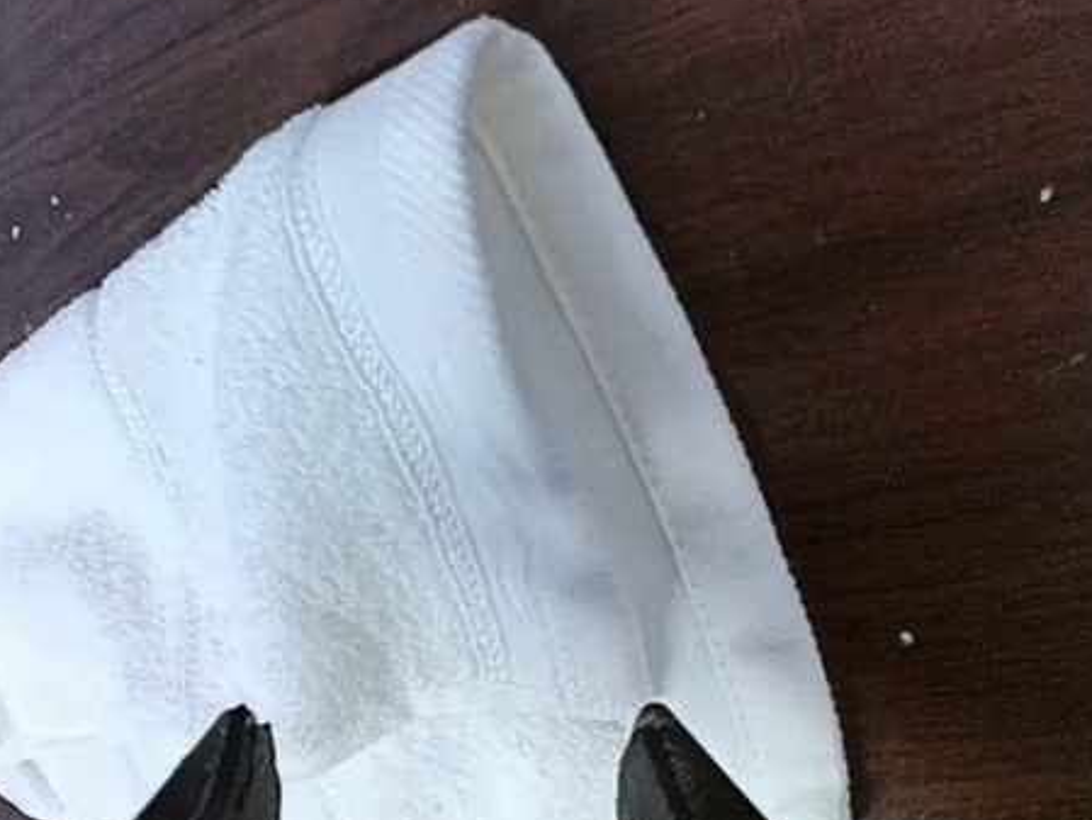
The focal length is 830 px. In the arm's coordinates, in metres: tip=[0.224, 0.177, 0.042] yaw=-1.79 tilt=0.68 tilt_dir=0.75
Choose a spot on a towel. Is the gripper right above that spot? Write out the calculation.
Towel: at (378, 468)
Spot straight below the gripper: (522, 682)
Offset right in the picture ≈ -0.019 m
Offset up in the picture ≈ 0.032 m
Picture right, in the arm's axes = (cos(yaw), sin(yaw)) = (cos(-1.79), sin(-1.79)) = (-0.217, -0.976)
Picture up, in the arm's axes = (-sin(yaw), cos(yaw)) = (0.976, -0.217)
Move = offset right × picture right + offset up × picture up = -0.019 × (-0.217, -0.976) + 0.032 × (0.976, -0.217) = (0.035, 0.012) m
Goal = tip + move = (0.224, 0.177) + (0.035, 0.012) = (0.259, 0.189) m
Distance to move = √(0.035² + 0.012²) = 0.037 m
Lined up (within 0.02 m)? 0.037 ≥ 0.02, so no
